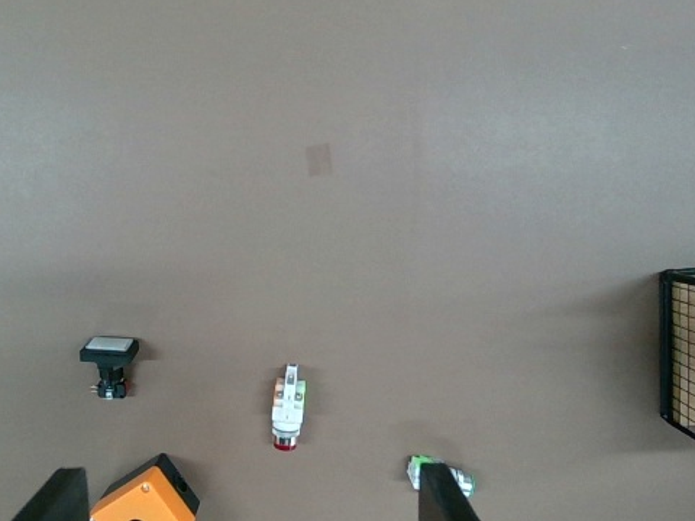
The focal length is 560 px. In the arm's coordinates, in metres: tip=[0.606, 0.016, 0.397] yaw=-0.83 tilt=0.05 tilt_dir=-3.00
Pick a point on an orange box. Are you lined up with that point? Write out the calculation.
Orange box: at (142, 515)
Going straight down, the gripper lands at: (294, 276)
Offset right in the image ≈ -0.147 m
Offset up in the image ≈ -0.220 m
Image right, in the arm's axes = (cos(yaw), sin(yaw)) = (cos(-0.83), sin(-0.83)) = (0.675, -0.738)
Image up, in the arm's axes = (-sin(yaw), cos(yaw)) = (0.738, 0.675)
Move = offset right * image right + offset up * image up = -0.147 * (0.675, -0.738) + (-0.220) * (0.738, 0.675) = (-0.262, -0.040) m
New position = tip + move = (0.606, 0.016) + (-0.262, -0.040) = (0.344, -0.024) m
Distance to move = sqrt((-0.262)^2 + (-0.040)^2) = 0.265 m
Lined up (within 0.02 m)? 0.265 >= 0.02, so no
